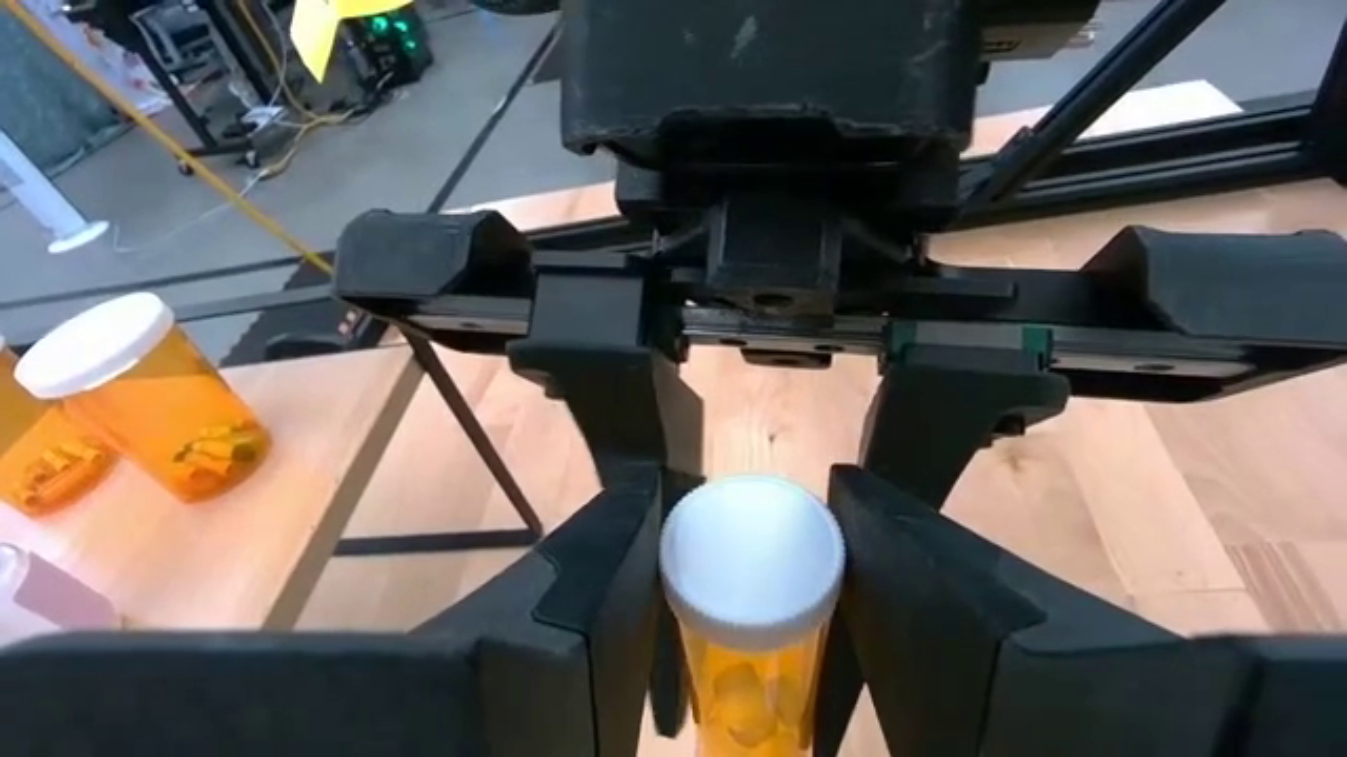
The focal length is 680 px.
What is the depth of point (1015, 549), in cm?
31.9
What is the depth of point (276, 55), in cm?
377.8
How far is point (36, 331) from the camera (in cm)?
277.4
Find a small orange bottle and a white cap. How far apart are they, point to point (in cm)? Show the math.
Small orange bottle: at (114, 364), depth ≈ 21.2 cm
White cap: at (750, 539), depth ≈ 9.5 cm
Gap across the image ≈ 18.9 cm
Depth gap = 21.2 − 9.5 = 11.7 cm
Straight-line distance = √(gap across the image² + depth gap²) = √(18.9² + 11.7²) = 22.2 cm
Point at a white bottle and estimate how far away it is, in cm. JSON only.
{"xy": [49, 602], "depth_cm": 19.2}
